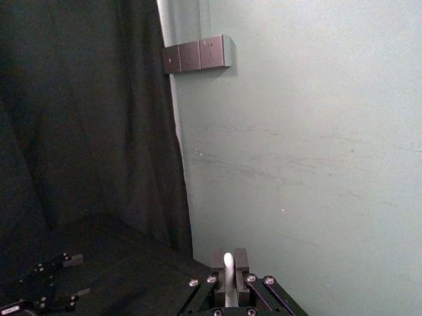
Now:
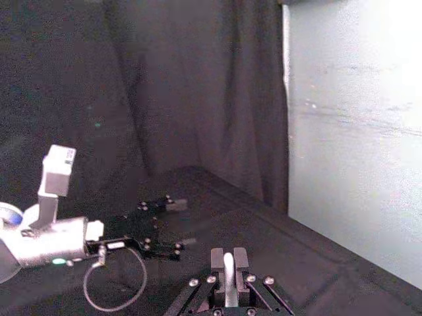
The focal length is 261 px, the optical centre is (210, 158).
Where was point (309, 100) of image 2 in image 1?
[197, 149]
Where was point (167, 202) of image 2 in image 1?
[64, 259]
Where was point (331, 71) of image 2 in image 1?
[211, 128]
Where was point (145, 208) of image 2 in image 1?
[41, 269]
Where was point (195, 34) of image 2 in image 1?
[93, 96]
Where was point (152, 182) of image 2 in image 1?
[53, 236]
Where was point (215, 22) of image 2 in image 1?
[111, 85]
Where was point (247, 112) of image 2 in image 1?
[147, 160]
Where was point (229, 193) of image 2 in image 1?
[130, 238]
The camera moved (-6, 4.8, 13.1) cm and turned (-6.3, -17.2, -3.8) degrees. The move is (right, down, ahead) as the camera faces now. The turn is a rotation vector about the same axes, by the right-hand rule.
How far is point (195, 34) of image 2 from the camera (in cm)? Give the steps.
Same point in image 1: (93, 96)
Lens distortion: small
Corrected for the turn = (93, 96) rotated by (6.3, 17.2, 3.8) degrees = (181, 66)
Shift in y = 66 - 34 = 32 px
Pixels from centre = 66 - 158 = -92 px
Depth = (focal length * move down - pixels from centre * move ahead) / shift = (261 * 4.8 - (-92) * 13.1) / 32 = (1252.8 - (-1205.2)) / 32 = 2458 / 32 = 76.8 cm
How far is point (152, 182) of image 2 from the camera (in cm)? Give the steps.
Same point in image 1: (53, 236)
Lens distortion: small
Corrected for the turn = (53, 236) rotated by (6.3, 17.2, 3.8) degrees = (145, 192)
Shift in y = 192 - 182 = 10 px
Pixels from centre = 192 - 158 = 34 px
Depth = (focal length * move down - pixels from centre * move ahead) / shift = (261 * 4.8 - 34 * 13.1) / 10 = (1252.8 - 445.4) / 10 = 807.4 / 10 = 80.7 cm
